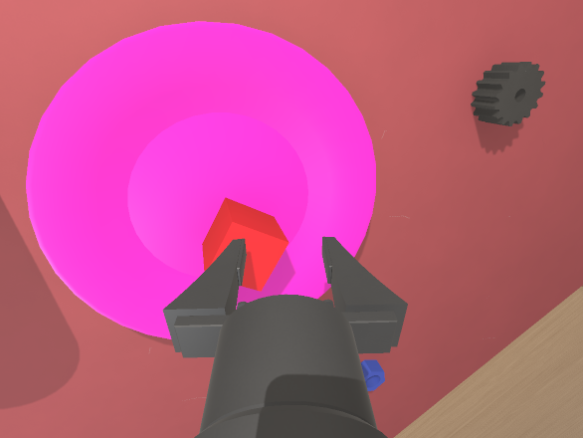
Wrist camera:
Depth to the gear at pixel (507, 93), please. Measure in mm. 244 mm
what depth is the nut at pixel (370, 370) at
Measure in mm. 363 mm
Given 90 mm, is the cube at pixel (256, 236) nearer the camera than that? No
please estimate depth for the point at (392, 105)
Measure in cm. 24.5 cm
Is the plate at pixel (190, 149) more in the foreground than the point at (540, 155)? Yes
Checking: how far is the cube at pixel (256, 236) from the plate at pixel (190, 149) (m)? 0.076 m
